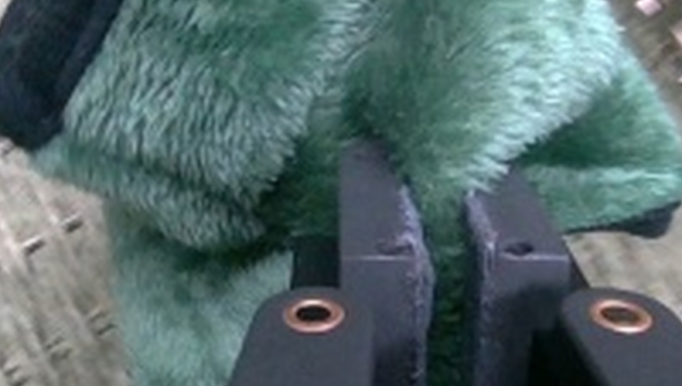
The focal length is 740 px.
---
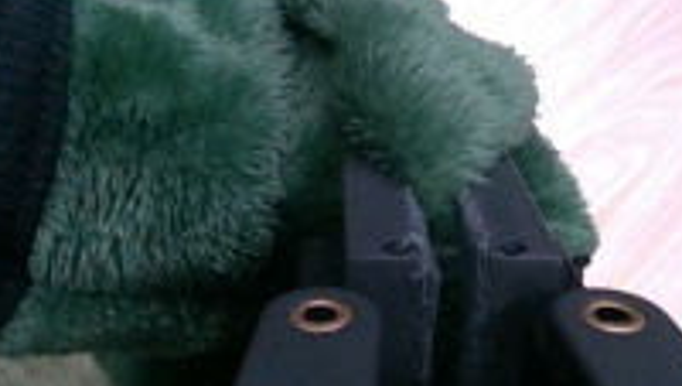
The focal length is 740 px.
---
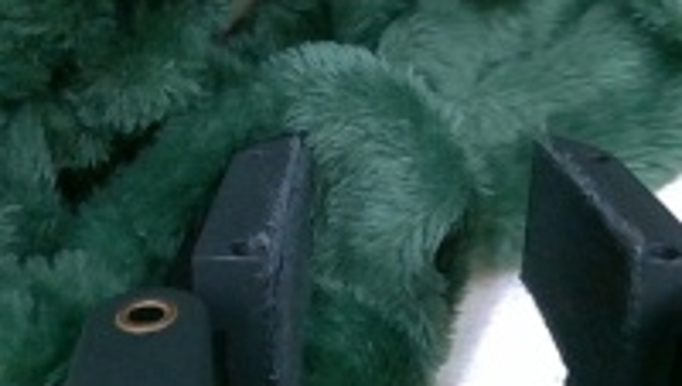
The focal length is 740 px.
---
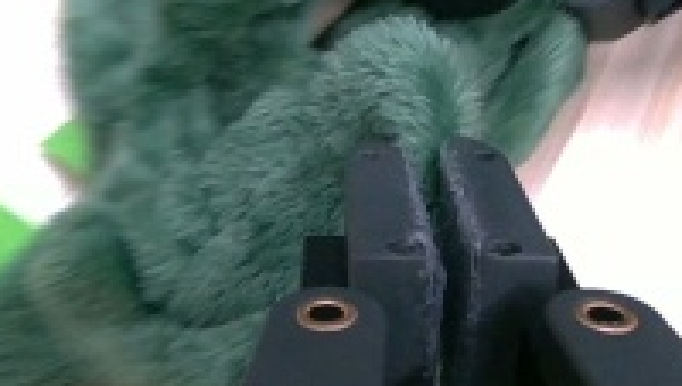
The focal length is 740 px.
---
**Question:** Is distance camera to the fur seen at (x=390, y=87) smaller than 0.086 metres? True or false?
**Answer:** false

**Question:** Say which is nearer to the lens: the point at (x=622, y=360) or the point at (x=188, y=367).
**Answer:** the point at (x=622, y=360)

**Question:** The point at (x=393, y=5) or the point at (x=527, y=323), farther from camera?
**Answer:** the point at (x=393, y=5)

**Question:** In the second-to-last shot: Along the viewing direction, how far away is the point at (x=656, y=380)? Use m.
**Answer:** approx. 0.074 metres

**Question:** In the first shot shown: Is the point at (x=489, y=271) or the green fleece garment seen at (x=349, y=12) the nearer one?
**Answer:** the point at (x=489, y=271)

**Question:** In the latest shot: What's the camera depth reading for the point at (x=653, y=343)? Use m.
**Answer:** approx. 0.068 metres

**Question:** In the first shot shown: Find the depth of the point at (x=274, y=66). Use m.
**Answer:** approx. 0.117 metres

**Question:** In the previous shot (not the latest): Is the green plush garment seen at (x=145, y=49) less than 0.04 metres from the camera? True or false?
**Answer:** false

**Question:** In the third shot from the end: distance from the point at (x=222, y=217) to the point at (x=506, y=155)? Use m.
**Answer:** approx. 0.042 metres

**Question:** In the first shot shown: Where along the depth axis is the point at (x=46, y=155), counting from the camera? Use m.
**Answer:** approx. 0.116 metres

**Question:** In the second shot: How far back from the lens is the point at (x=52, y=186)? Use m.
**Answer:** approx. 0.103 metres

